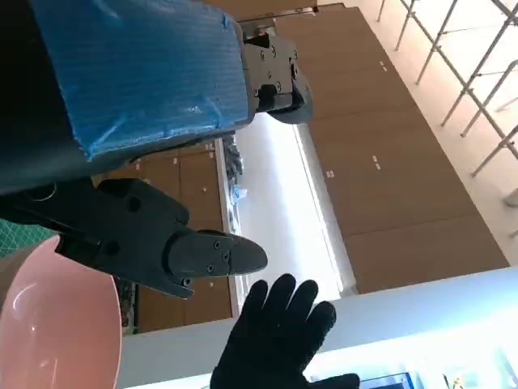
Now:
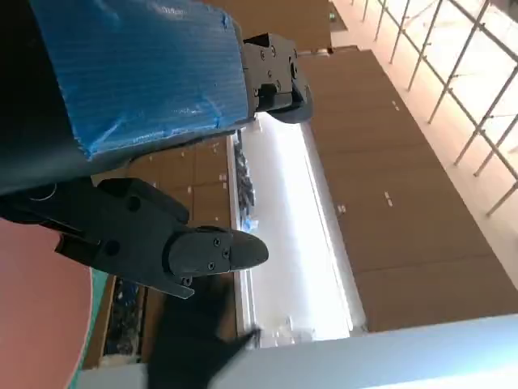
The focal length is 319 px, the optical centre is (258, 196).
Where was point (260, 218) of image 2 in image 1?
[248, 187]
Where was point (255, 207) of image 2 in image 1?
[243, 176]
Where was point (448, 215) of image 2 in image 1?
[435, 176]
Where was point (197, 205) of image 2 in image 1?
[184, 176]
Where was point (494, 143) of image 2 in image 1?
[482, 102]
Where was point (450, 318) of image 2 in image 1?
[436, 276]
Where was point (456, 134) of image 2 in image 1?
[444, 94]
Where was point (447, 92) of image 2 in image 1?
[435, 51]
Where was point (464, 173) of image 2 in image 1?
[451, 134]
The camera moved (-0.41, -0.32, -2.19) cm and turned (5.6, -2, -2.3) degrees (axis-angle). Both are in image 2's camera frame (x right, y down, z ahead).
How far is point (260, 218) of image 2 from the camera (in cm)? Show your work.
In image 1: (248, 187)
Lens distortion: small
With the camera's turn undone = (248, 187) rotated by (-5.6, 2, 2.3) degrees = (259, 218)
Disparity in x = 259 − 260 = -1 px, too small to triangulate
Estimated depth ≈ 235.7 cm
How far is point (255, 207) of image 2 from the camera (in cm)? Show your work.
In image 1: (243, 176)
Lens distortion: small
With the camera's turn undone = (243, 176) rotated by (-5.6, 2, 2.3) degrees = (254, 207)
Disparity in x = 254 − 255 = -1 px, too small to triangulate
Estimated depth ≈ 241.0 cm
